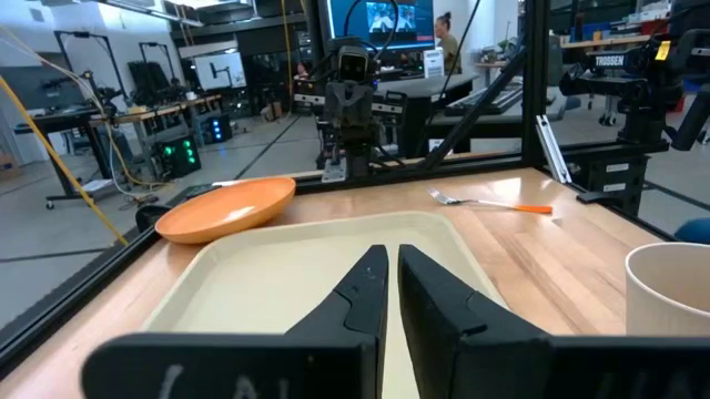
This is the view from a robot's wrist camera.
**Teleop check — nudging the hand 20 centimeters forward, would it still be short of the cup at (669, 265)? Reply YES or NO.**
NO

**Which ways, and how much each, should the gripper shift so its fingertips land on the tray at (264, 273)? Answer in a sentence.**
In the end effector's own frame, reaching the tray at (264, 273) takes a move of 13.6 centimeters left, 19.6 centimeters down and 32.2 centimeters forward.

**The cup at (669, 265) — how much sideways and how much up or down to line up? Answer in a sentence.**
Aligning the claw with the cup at (669, 265) in the gripper's frame takes 19.6 centimeters right and 6.4 centimeters down.

